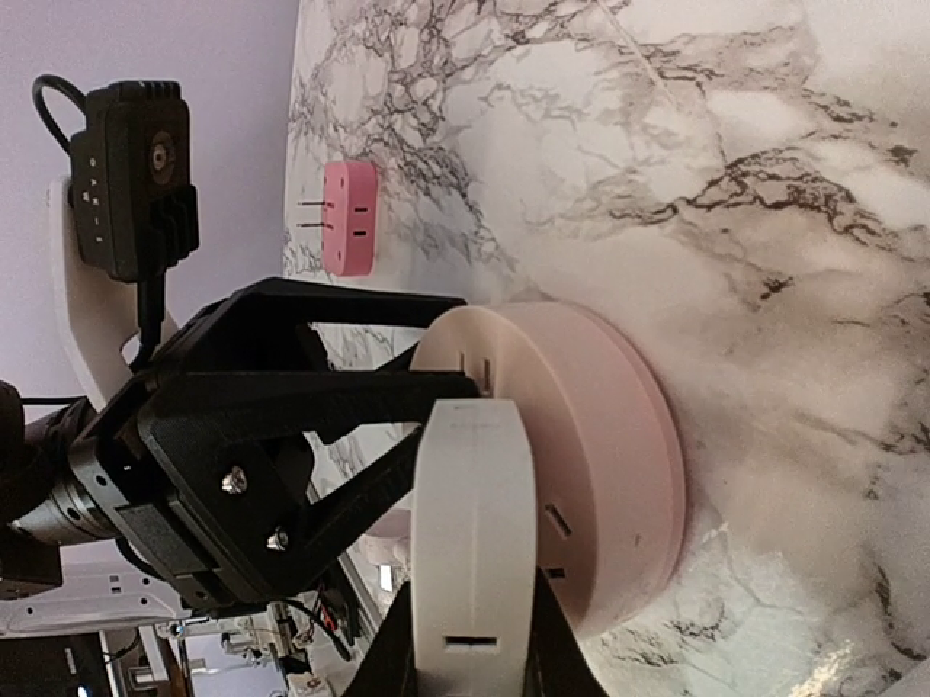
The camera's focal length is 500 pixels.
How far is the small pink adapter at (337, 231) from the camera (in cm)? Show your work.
Actual size: about 6.2 cm
Edges: (336, 275), (341, 162)
Size in the image = sqrt((341 - 336)^2 + (275 - 162)^2) = 113 px
Distance = focal length * actual size / size in the image = 500 * 6.2 / 113 = 27.4 cm
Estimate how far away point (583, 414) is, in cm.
9.6
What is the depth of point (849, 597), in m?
0.068
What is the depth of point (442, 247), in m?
0.198
